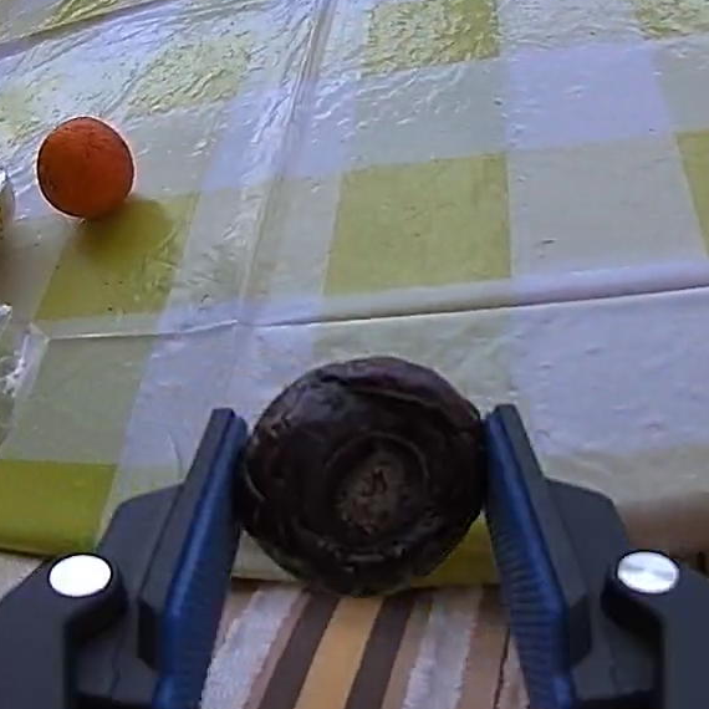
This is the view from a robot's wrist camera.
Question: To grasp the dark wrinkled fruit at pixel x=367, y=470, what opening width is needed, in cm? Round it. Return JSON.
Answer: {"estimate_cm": 4}

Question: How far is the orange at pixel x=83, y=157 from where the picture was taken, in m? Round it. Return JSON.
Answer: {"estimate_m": 0.27}

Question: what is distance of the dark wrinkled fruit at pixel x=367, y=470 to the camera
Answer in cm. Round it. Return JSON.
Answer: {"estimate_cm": 11}

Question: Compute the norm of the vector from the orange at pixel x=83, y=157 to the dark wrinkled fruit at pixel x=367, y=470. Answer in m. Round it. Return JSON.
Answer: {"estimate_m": 0.20}

